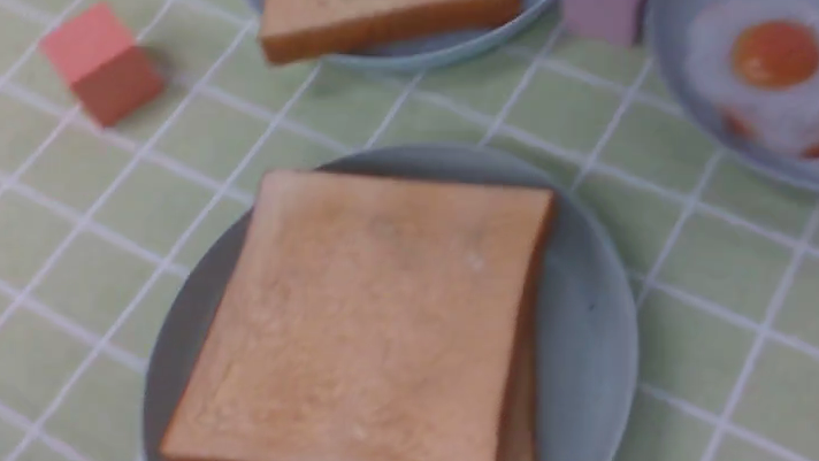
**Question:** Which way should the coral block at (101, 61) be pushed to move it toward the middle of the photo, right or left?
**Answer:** right

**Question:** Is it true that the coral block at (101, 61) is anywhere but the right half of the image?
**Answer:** yes

